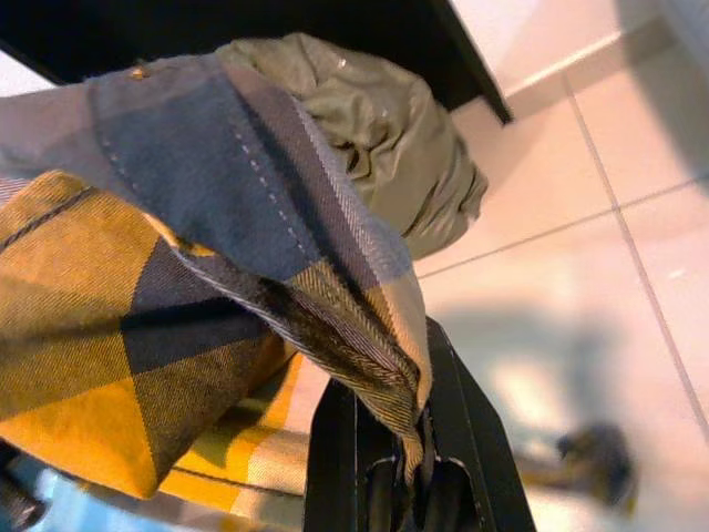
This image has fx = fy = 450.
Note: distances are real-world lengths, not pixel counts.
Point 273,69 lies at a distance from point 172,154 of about 94.8 centimeters.
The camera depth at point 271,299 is 6.4 centimeters.
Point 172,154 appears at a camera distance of 6.6 centimeters.
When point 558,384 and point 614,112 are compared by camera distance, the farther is point 614,112.
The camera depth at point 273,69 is 92.4 centimeters.
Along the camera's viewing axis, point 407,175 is 91.3 centimeters out.
